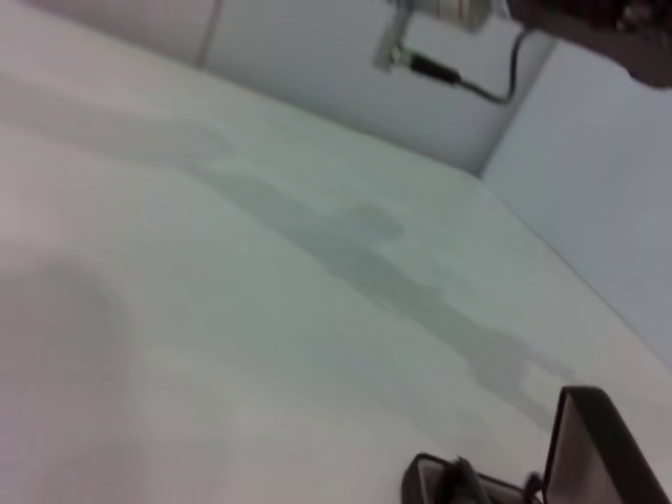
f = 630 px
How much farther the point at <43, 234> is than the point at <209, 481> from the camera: 76mm.
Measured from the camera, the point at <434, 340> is 402mm away.
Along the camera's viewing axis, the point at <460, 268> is 517mm out.
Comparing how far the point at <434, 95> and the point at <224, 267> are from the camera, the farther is the point at <434, 95>.
